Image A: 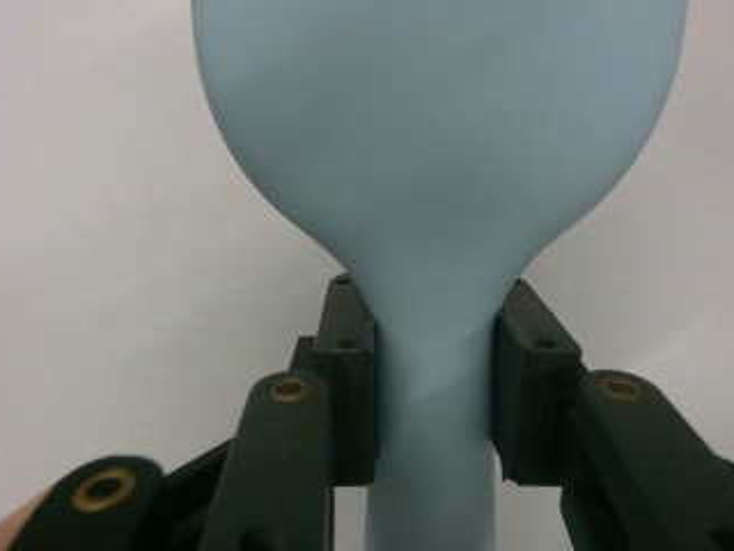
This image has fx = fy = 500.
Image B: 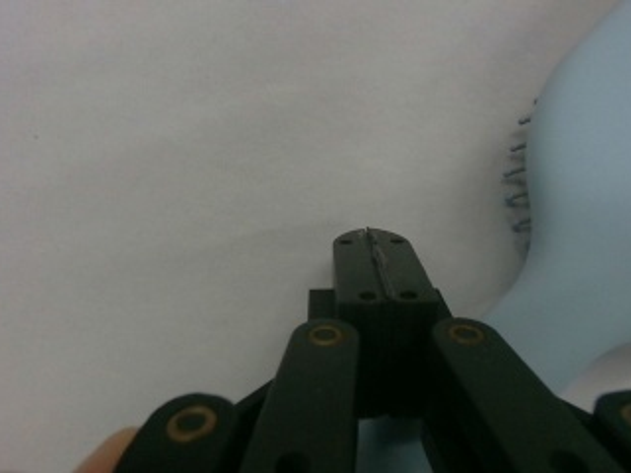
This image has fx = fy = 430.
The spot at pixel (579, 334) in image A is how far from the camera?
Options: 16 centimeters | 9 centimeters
16 centimeters
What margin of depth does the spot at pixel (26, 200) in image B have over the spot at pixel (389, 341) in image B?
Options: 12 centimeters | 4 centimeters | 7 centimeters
4 centimeters
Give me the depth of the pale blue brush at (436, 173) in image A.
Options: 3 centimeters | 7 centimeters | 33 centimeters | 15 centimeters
7 centimeters
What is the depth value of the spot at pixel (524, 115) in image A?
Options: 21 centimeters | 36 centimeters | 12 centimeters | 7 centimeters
7 centimeters
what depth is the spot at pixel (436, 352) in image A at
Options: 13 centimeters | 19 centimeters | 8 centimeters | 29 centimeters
8 centimeters
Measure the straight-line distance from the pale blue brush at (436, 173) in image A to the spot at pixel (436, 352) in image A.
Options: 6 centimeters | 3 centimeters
3 centimeters
